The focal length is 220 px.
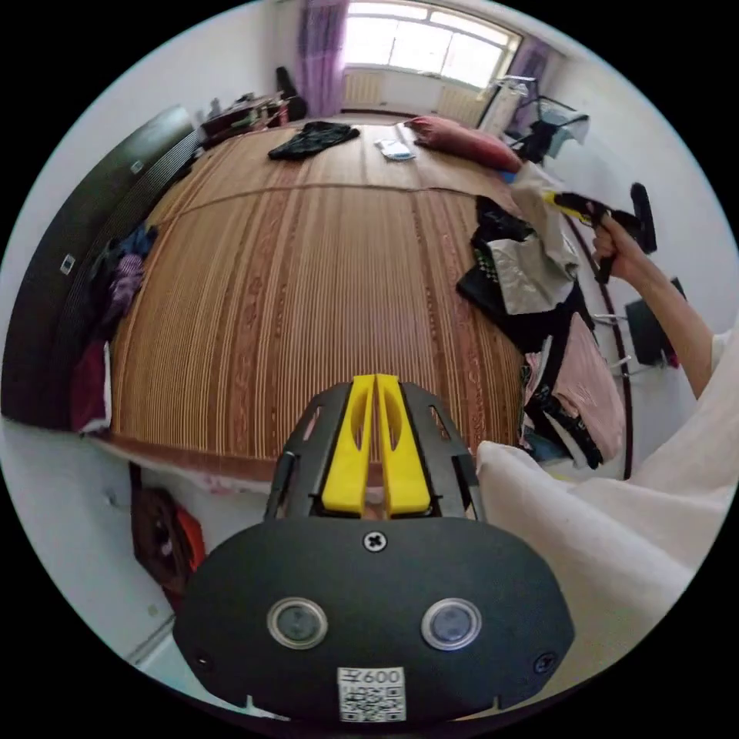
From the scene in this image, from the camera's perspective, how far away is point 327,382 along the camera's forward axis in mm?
483

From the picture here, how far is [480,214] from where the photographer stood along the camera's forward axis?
1.943 ft

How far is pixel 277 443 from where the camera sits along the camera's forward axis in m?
0.428
